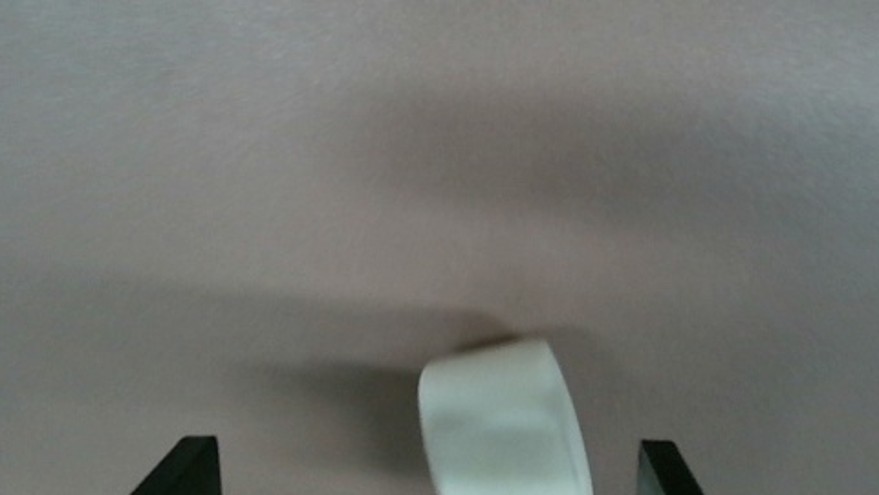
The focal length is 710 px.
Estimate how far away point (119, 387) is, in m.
0.20
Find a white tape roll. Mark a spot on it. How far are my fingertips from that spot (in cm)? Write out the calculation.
Where the fingertips would meet: at (428, 481), depth ≈ 16.4 cm
White tape roll: at (510, 472), depth ≈ 17.1 cm
Forward = object depth − fingertip depth = 17.1 − 16.4 = 0.7 cm
Right of the fingertips ≈ 1.9 cm
Down from the fingertips ≈ 0.0 cm
Straight-line distance = √(forward² + right² + down²) = √(0.7² + 1.9² + 0.0²) = 2.0 cm
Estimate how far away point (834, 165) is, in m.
0.19
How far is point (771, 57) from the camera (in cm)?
18.5
